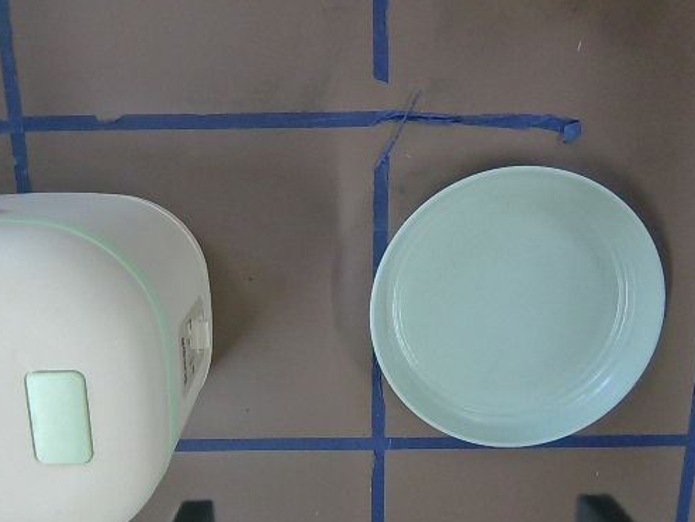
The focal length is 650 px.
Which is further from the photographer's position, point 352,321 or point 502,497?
point 502,497

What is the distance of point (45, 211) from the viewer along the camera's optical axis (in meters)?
0.32

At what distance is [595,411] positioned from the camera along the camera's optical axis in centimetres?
46.6

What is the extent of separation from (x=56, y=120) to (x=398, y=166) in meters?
0.23

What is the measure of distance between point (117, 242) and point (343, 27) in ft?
0.70

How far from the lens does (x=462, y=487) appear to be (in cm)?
50.1

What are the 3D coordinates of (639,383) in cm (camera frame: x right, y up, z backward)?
(21.7, -9.1, -48.1)

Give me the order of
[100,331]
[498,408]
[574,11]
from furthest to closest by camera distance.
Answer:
[498,408], [574,11], [100,331]

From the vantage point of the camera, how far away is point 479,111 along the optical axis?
0.44 m

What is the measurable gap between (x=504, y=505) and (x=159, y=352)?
326 mm

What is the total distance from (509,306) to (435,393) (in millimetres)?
82

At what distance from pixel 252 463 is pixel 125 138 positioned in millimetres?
257

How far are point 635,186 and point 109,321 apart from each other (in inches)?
13.86

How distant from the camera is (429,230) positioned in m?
0.44

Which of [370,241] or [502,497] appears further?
[502,497]

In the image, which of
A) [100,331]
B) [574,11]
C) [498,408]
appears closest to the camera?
[100,331]

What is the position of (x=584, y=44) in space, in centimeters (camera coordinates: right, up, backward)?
(15.4, 14.1, -42.7)

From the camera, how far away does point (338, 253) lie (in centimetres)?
46.0

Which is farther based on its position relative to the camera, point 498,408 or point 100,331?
point 498,408

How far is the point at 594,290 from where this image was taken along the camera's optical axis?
456mm

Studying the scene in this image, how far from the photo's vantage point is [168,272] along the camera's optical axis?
34.7cm

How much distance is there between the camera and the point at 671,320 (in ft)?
1.54

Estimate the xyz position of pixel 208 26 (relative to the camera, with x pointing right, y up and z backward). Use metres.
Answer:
(-0.090, 0.152, -0.425)
